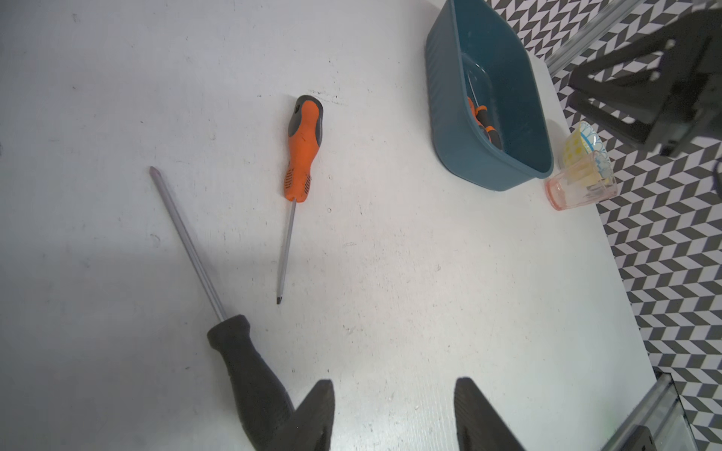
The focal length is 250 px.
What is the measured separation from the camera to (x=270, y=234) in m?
0.185

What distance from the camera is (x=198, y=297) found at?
15.3cm

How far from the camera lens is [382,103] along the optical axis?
0.288 m

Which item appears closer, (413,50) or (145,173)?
(145,173)

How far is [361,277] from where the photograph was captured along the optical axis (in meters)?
0.214

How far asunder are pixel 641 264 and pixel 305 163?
2.360 ft

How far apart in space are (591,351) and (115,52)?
606mm

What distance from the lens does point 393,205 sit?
25.5 cm

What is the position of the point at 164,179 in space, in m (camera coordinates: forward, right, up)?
(0.162, -0.137, 0.035)

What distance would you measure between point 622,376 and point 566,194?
290 mm

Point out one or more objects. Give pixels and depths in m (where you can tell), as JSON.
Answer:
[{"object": "orange-and-black screwdriver", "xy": [303, 156], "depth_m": 0.194}, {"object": "black-handled screwdriver", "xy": [246, 371], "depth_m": 0.141}, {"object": "pink-tinted glass", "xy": [580, 187]}]

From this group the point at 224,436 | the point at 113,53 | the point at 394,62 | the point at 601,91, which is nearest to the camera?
the point at 224,436

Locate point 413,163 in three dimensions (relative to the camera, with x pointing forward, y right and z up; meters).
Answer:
(0.287, 0.042, 0.078)

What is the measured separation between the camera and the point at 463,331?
25.7cm

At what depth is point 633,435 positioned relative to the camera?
14.41 inches

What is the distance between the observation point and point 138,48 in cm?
17.8

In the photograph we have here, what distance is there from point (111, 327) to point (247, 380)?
7.4 centimetres

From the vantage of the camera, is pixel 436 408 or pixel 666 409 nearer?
pixel 436 408
